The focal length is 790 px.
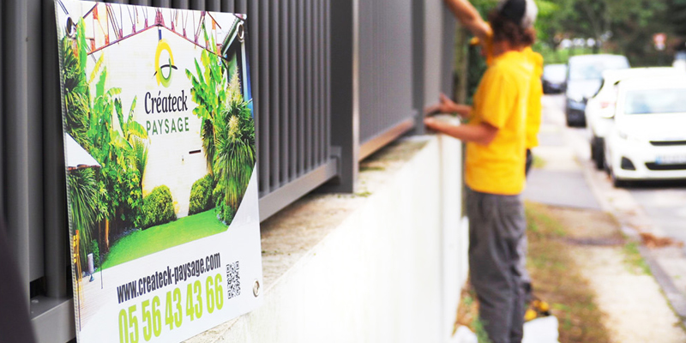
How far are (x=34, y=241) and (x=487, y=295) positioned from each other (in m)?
3.69

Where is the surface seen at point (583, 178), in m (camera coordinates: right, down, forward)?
(4.20, 0.13, 13.79)

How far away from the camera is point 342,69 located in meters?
2.63

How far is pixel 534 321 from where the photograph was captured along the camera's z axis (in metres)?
5.50

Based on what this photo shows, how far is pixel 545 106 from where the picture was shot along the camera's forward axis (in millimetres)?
29359

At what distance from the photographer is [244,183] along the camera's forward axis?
1.43 meters

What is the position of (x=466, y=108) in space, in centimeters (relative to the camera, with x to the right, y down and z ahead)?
(82, -41, 520)

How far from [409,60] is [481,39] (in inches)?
29.4

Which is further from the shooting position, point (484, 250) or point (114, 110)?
point (484, 250)

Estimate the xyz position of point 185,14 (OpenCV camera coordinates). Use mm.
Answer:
(-248, -248, 1242)

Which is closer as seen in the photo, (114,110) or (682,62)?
(114,110)

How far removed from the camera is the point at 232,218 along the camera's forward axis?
138 cm

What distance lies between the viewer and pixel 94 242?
3.40ft

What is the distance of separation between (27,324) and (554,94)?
30781 millimetres

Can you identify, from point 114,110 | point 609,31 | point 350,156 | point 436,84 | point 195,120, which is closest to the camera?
point 114,110

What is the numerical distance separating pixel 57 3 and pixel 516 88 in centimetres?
334

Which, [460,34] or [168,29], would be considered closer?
[168,29]

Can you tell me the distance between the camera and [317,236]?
1961 millimetres

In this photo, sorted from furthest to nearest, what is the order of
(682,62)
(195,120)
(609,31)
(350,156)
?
1. (609,31)
2. (682,62)
3. (350,156)
4. (195,120)

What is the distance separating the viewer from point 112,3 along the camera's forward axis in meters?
1.04

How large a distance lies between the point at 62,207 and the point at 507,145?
11.4 feet

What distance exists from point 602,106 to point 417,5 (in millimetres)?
1735

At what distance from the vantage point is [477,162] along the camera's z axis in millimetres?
4391
